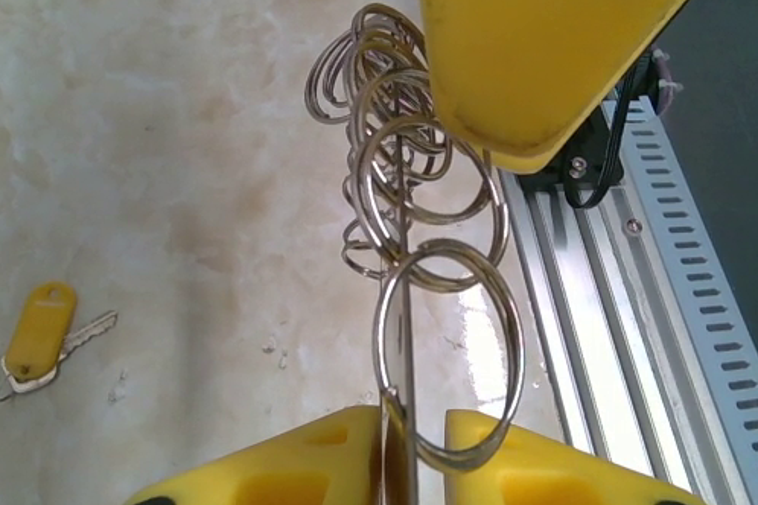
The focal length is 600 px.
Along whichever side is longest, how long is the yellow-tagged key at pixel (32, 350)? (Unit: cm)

4.8

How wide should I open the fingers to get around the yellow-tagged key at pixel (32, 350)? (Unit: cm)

2.3

